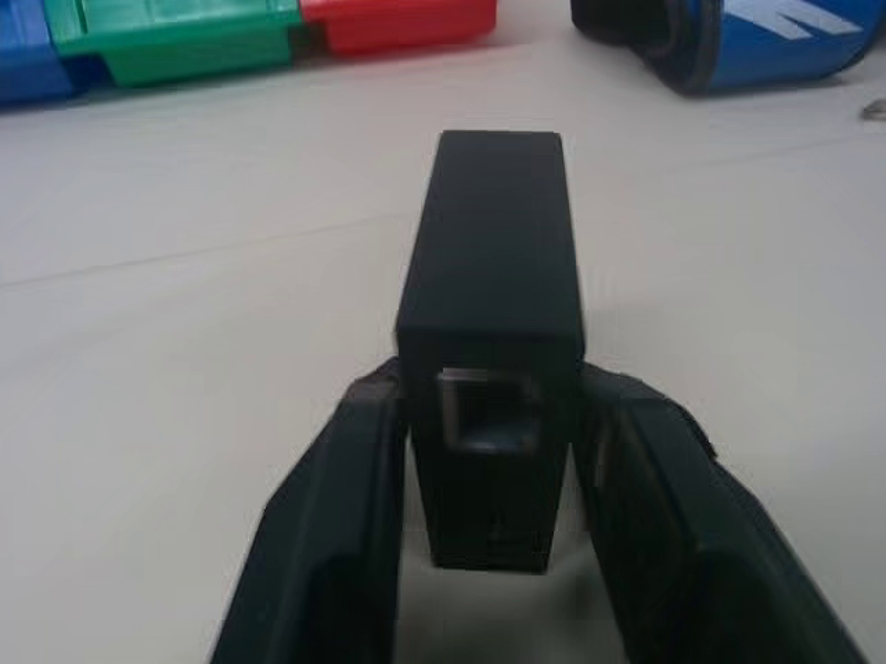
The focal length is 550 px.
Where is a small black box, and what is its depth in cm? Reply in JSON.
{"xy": [490, 331], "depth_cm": 7.1}
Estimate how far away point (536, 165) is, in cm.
10.2
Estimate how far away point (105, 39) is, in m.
0.27
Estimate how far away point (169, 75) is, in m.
0.30
